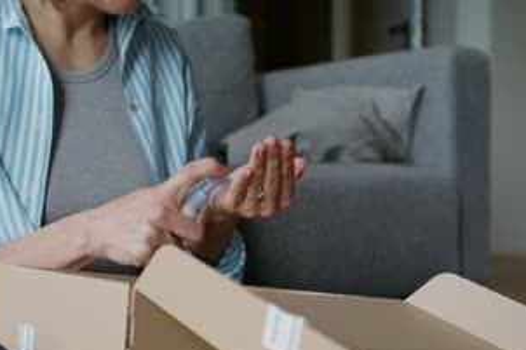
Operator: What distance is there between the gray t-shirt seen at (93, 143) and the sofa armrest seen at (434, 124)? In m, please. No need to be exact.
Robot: About 1.4 m
